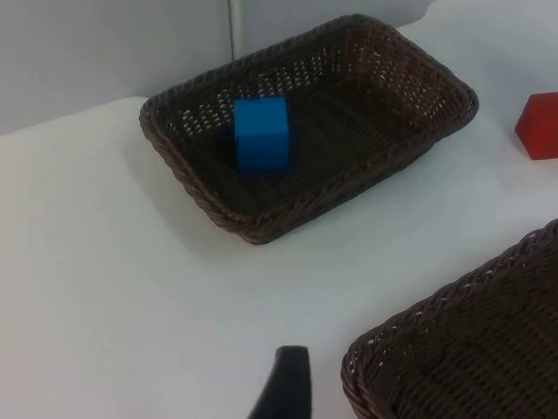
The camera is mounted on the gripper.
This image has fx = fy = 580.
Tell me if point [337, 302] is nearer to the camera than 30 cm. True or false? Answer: False.
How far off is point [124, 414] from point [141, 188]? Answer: Approx. 22.9 cm.
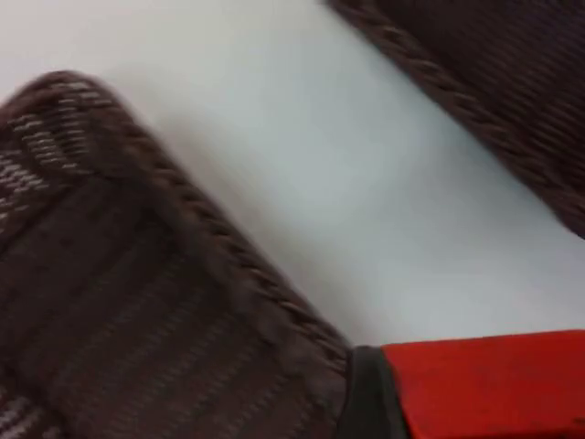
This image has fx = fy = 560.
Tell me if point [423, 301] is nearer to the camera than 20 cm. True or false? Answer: False.
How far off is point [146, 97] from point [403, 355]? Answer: Approx. 29.5 cm.
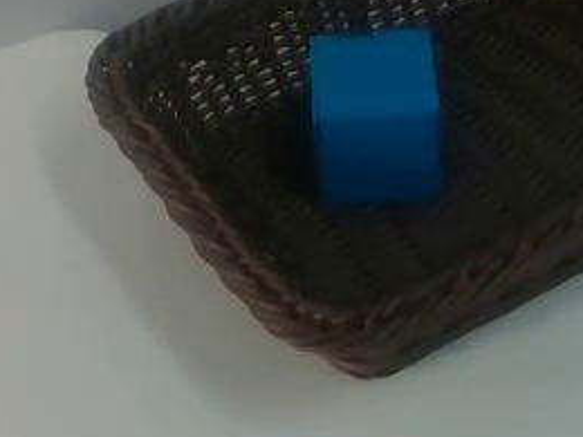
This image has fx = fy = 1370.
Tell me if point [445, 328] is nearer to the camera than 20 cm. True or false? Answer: False.
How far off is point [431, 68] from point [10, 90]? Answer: Approx. 21.7 cm.
